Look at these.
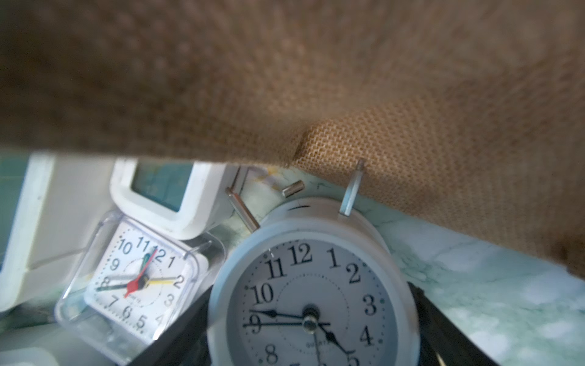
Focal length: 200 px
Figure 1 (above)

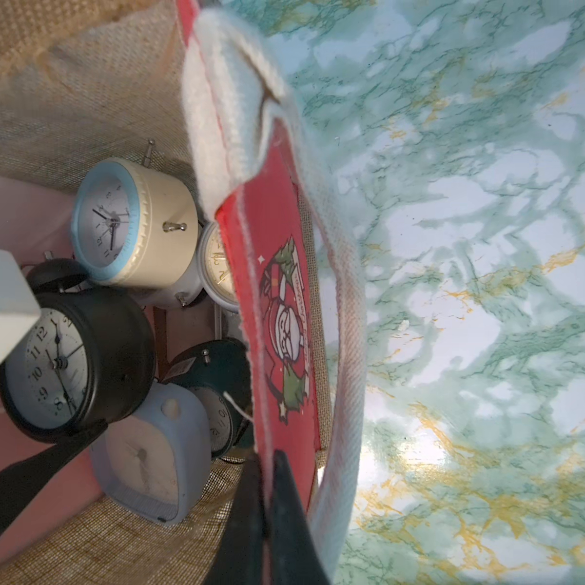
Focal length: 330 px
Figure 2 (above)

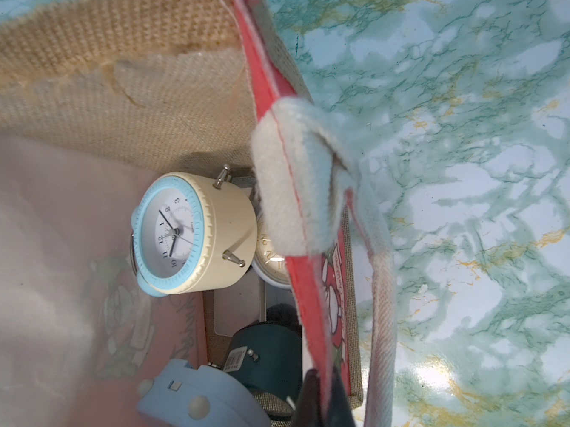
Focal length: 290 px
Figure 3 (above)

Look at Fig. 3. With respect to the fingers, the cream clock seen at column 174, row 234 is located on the left.
